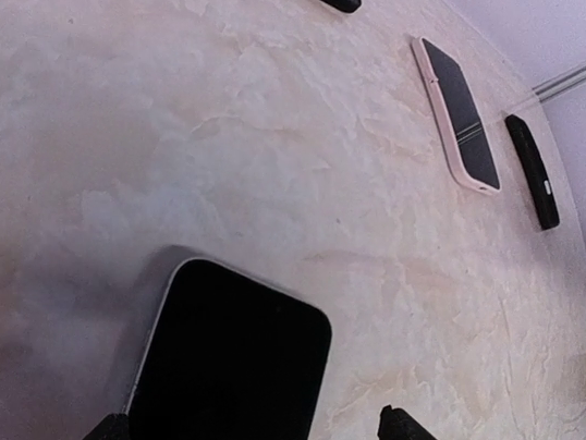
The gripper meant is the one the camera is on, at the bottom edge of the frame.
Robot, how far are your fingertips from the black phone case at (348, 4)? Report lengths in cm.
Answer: 28.7 centimetres, roughly.
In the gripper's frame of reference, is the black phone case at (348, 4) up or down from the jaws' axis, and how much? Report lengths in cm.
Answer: Shift 14.0 centimetres up.
